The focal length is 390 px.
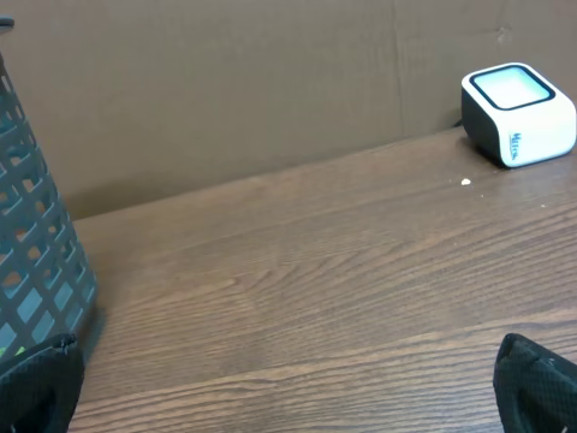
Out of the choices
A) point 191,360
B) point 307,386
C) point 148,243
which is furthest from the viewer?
point 148,243

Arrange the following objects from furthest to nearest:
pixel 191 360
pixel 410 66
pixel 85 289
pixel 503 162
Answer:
pixel 410 66
pixel 503 162
pixel 85 289
pixel 191 360

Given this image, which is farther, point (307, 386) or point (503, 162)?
point (503, 162)

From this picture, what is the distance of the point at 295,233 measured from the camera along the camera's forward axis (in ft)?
1.510

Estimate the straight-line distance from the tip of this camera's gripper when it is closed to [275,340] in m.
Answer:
0.243

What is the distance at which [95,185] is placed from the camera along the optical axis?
66.0 centimetres

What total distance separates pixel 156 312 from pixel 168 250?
0.378 feet

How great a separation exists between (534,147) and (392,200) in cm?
17.2

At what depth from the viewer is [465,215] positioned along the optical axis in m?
0.410

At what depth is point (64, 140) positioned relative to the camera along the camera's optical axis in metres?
0.620

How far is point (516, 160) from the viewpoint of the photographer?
45.8 cm

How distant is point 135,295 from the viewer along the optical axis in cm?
43.3

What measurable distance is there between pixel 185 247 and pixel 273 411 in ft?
0.897

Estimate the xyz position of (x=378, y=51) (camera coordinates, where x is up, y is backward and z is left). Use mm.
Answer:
(236, -559, -128)

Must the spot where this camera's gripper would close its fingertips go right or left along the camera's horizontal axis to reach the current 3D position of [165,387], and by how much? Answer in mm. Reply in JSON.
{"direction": "left", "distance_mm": 98}

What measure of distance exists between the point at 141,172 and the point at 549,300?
585mm

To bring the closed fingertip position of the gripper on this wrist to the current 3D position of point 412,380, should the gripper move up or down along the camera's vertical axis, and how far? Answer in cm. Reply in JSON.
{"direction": "down", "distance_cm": 7.9}

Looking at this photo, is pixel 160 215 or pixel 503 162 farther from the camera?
pixel 160 215

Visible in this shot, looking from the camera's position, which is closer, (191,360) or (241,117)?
(191,360)

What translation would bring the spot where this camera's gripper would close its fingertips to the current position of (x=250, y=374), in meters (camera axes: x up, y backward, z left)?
(-0.090, -0.210, 0.028)

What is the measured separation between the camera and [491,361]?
26.6 cm

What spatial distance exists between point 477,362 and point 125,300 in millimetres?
350

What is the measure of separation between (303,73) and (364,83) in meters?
0.093

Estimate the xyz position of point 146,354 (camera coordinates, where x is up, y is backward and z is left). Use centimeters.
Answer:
(-12.5, -35.0, 12.9)

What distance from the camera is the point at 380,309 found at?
1.082 feet

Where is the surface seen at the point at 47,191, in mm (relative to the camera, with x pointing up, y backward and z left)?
(21, -326, 204)

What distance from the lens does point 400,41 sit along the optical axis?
553mm
